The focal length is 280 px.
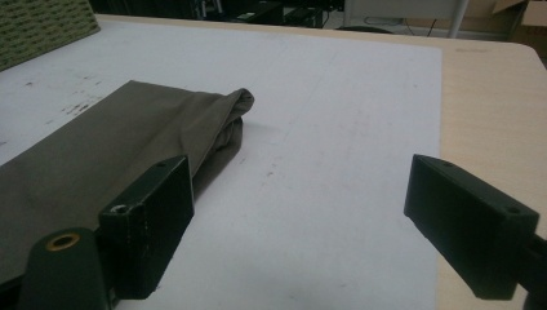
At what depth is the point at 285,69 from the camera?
1.143 feet

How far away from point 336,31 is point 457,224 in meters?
0.42

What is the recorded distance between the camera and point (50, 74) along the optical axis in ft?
1.29

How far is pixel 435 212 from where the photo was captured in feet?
0.28

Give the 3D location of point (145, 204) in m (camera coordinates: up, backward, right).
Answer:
(-0.012, -0.069, -0.032)

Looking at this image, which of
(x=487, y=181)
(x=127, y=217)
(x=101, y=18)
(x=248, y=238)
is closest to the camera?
(x=127, y=217)

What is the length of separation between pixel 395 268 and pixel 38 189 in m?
0.26

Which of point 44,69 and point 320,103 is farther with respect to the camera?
point 44,69

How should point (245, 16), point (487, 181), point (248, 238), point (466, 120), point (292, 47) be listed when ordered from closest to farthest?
point (248, 238) < point (487, 181) < point (466, 120) < point (292, 47) < point (245, 16)

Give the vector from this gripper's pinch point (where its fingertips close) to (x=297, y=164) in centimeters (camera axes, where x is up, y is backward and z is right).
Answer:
(-0.2, -11.1, 1.0)

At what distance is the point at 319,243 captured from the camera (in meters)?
0.17

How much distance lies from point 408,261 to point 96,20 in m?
0.62

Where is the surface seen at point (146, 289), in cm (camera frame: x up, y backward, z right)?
(-3.3, -6.9, -3.1)

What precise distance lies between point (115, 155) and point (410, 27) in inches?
87.16

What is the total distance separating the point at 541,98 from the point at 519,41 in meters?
1.79

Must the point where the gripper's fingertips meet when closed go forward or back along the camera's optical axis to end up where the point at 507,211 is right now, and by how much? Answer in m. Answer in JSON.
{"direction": "back", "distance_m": 0.048}

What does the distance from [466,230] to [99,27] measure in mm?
645

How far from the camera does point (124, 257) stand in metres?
0.07

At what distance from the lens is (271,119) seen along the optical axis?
10.69 inches

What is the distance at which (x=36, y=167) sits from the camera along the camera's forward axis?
0.24 metres

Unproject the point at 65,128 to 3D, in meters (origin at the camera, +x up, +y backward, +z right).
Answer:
(0.025, -0.275, -0.205)

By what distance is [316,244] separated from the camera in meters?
0.17

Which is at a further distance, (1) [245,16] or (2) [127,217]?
(1) [245,16]

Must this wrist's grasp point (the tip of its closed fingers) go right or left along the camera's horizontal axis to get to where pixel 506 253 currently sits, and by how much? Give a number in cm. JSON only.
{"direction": "right", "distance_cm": 4.6}

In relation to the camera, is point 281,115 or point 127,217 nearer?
point 127,217

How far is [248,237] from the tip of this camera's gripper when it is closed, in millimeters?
84

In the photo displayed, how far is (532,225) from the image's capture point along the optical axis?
0.06m
